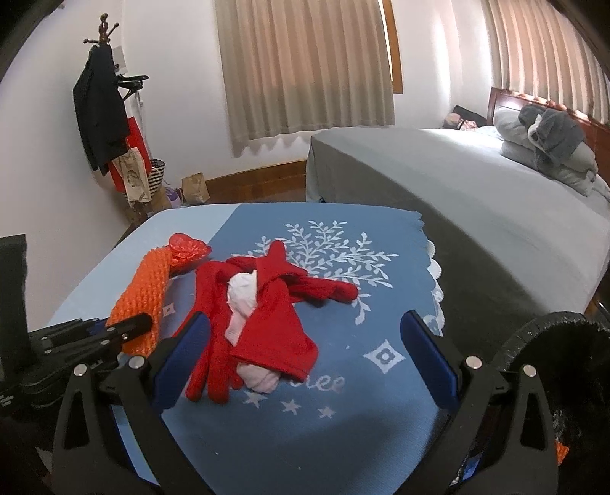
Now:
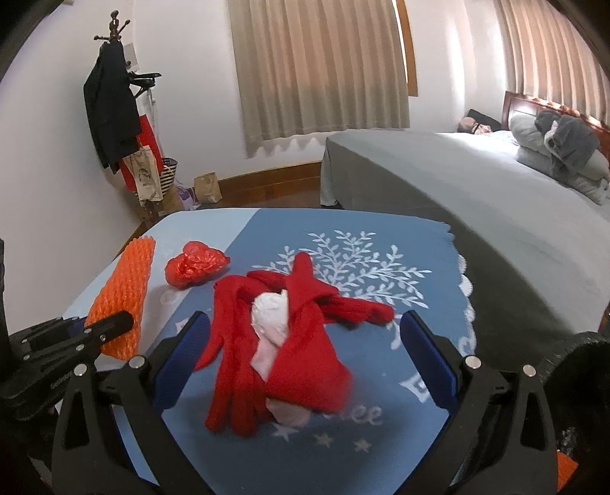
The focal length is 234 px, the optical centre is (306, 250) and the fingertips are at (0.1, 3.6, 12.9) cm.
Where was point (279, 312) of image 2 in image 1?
[249, 288]
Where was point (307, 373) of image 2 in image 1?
[274, 342]
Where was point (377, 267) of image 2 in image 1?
[346, 252]
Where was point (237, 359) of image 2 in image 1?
[214, 333]
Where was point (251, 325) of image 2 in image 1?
[226, 303]
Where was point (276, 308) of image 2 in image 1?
[247, 285]
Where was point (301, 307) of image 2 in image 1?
[268, 282]
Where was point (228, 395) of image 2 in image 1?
[206, 366]
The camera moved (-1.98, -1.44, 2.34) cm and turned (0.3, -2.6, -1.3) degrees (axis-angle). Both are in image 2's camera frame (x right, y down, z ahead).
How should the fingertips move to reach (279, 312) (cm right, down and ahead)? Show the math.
In image 1: (249, 288)
Lens distortion: small
With the camera's turn undone = (249, 288) rotated by (-0.3, 2.6, 1.3) degrees = (259, 288)
Parallax in y = 288 - 312 = -24 px
Pixels from centre = 288 - 250 = 38 px
Depth = (focal length · move down - pixels from centre · move ahead) / parallax = (234 · (-1.44) - 38 · 2.34) / (-24) = (-336.96 - 88.92) / (-24) = -425.88 / (-24) = 17.7 cm
Right of the camera = (x - centre x) · depth / focal length = (279 - 306) · 17.7 / 234 = -2.0 cm
Down from the camera = (y - centre y) · depth / focal length = (312 - 250) · 17.7 / 234 = 4.7 cm
From the fingertips = (right, down, depth) - fingertips = (-2.0, 4.7, 17.7) - (0.1, 3.6, 12.9) = (-2.1, 1.1, 4.8) cm
Between the fingers? no
